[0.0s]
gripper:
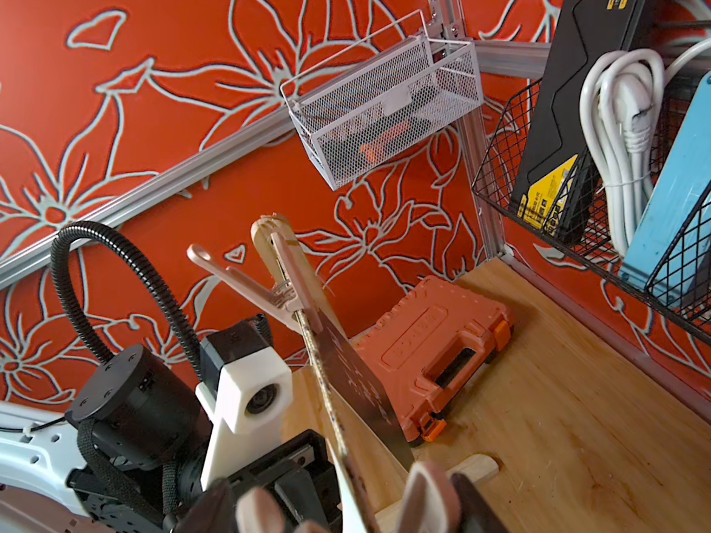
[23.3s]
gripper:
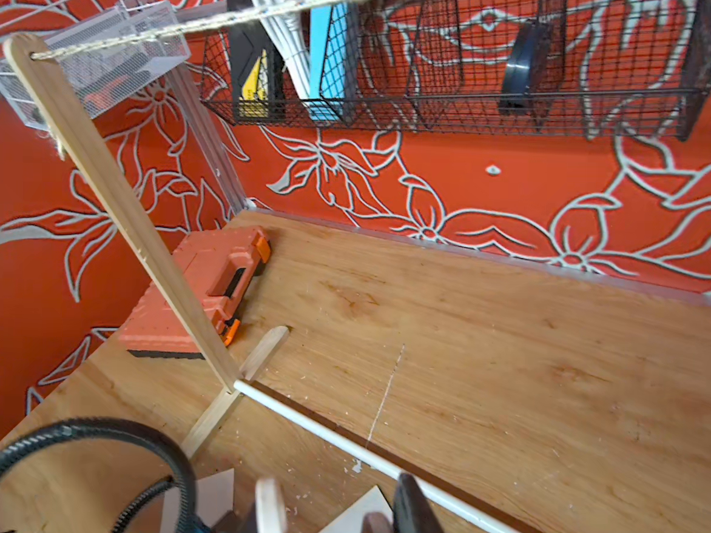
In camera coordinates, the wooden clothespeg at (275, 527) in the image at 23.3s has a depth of 3.0 inches.
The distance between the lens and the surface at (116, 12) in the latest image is 27.5 inches.
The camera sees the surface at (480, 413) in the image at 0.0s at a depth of 24.5 inches.
